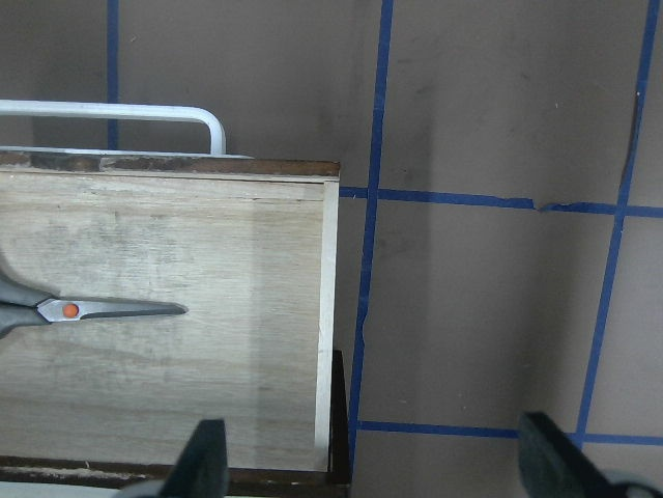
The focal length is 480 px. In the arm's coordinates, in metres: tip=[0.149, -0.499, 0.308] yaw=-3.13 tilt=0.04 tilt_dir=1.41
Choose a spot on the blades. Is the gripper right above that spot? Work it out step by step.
Blades: pixel (94, 307)
Where the gripper would land: (348, 268)
Gap right in the image ≈ -0.189 m
Gap up in the image ≈ -0.006 m
Image right, in the arm's axes = (cos(yaw), sin(yaw)) = (cos(-3.13), sin(-3.13)) = (-1.000, -0.012)
Image up, in the arm's axes = (-sin(yaw), cos(yaw)) = (0.012, -1.000)
Move = gap right × image right + gap up × image up = -0.189 × (-1.000, -0.012) + (-0.006) × (0.012, -1.000) = (0.189, 0.008) m
Goal = tip + move = (0.149, -0.499) + (0.189, 0.008) = (0.338, -0.491) m
Distance to move = √(0.189² + 0.008²) = 0.189 m
Lined up (within 0.02 m)? 0.189 ≥ 0.02, so no
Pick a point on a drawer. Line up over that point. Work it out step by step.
Drawer: pixel (326, 312)
Where the gripper would land: (348, 268)
Gap right in the image ≈ -0.018 m
Gap up in the image ≈ -0.002 m
Image right, in the arm's axes = (cos(yaw), sin(yaw)) = (cos(-3.13), sin(-3.13)) = (-1.000, -0.012)
Image up, in the arm's axes = (-sin(yaw), cos(yaw)) = (0.012, -1.000)
Move = gap right × image right + gap up × image up = -0.018 × (-1.000, -0.012) + (-0.002) × (0.012, -1.000) = (0.018, 0.002) m
Goal = tip + move = (0.149, -0.499) + (0.018, 0.002) = (0.167, -0.497) m
Distance to move = √(0.018² + 0.002²) = 0.018 m
Lined up to begin with (within 0.02 m)? 0.018 < 0.02, so yes
